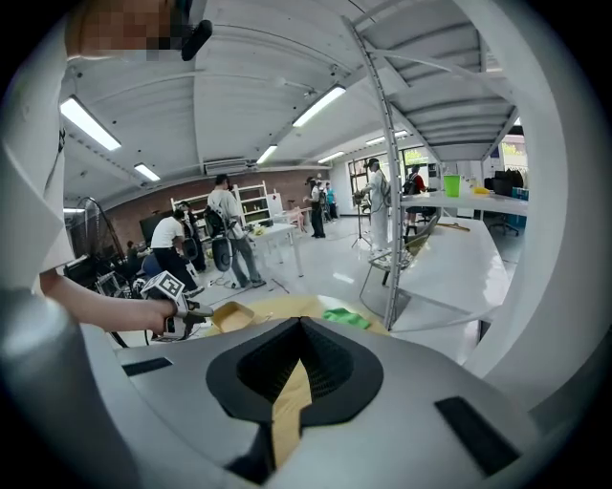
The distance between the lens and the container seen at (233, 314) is 48 cm.
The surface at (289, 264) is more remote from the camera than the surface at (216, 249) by 90 cm.
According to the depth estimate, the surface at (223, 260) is 180 cm from the camera.
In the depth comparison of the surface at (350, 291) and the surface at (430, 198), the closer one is the surface at (430, 198).
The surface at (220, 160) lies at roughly 349 cm from the camera.
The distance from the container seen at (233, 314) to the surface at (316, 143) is 516 cm.
